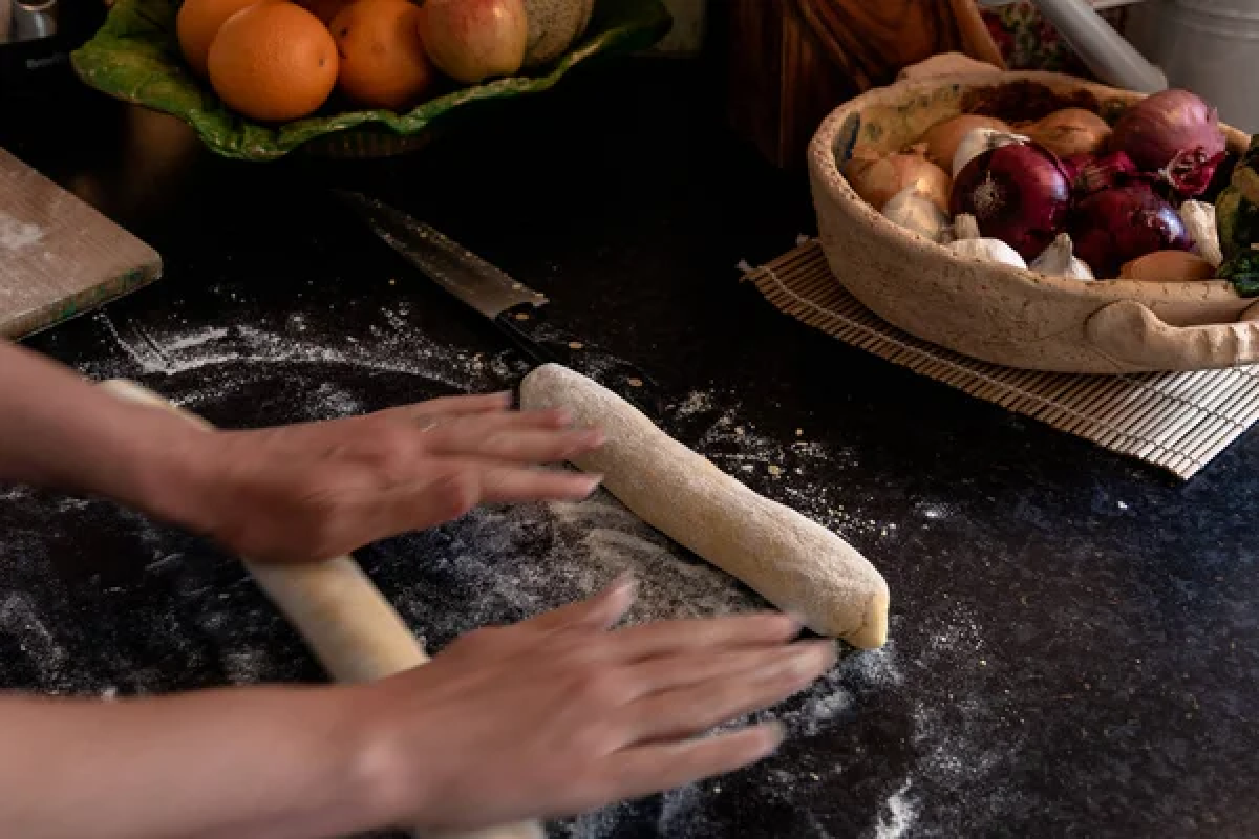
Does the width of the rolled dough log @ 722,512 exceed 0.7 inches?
yes
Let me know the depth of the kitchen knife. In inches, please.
approximately 42 inches
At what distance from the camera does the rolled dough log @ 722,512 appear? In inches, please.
approximately 35 inches
